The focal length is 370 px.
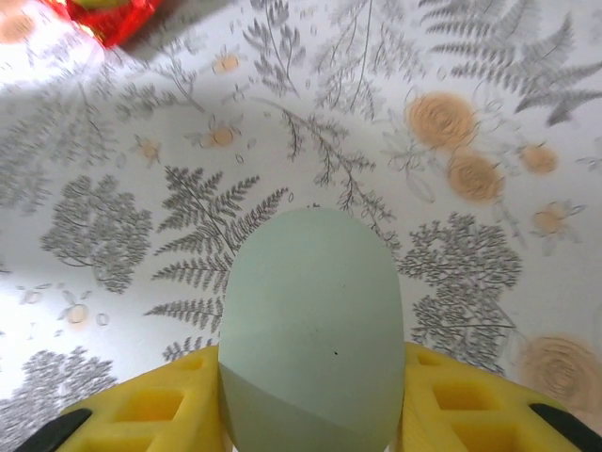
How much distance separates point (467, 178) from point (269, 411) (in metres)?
0.173

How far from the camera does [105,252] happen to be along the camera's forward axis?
0.632ft

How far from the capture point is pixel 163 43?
0.250 m

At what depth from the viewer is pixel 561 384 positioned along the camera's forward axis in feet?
0.526

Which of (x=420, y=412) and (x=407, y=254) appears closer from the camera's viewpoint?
(x=420, y=412)

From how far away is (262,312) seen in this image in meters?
0.079

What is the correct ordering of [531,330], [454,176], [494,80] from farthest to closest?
[494,80] > [454,176] > [531,330]

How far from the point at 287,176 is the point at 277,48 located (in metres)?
0.099

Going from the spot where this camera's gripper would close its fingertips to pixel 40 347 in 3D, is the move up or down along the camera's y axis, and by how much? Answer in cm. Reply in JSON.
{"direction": "down", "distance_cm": 2.3}

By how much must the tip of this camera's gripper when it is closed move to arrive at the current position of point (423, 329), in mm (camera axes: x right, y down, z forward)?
(55, 13, 79)

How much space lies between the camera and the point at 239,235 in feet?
0.634

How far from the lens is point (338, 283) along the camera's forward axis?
8.0 cm

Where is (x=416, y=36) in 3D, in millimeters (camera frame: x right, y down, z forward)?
(75, -127, 244)

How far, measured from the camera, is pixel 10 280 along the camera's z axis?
189mm

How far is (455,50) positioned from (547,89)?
0.061 metres

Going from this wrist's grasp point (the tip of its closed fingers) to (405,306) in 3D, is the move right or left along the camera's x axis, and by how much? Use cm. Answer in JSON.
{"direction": "right", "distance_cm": 4.8}

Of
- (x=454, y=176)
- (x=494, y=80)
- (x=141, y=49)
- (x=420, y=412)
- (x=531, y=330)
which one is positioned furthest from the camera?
(x=141, y=49)

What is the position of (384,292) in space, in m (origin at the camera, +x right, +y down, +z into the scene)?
(0.018, 0.015, 0.081)

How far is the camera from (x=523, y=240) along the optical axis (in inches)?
7.35

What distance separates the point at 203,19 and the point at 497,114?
0.678 feet

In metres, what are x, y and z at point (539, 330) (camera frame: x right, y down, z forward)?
(0.110, 0.049, 0.169)

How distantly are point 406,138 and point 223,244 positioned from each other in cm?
12.0

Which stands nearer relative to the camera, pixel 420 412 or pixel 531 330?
pixel 420 412

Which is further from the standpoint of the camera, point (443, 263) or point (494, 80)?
point (494, 80)

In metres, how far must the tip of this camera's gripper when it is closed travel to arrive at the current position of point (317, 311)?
0.023

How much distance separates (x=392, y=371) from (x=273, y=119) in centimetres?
17.8

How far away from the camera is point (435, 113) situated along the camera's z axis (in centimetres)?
21.9
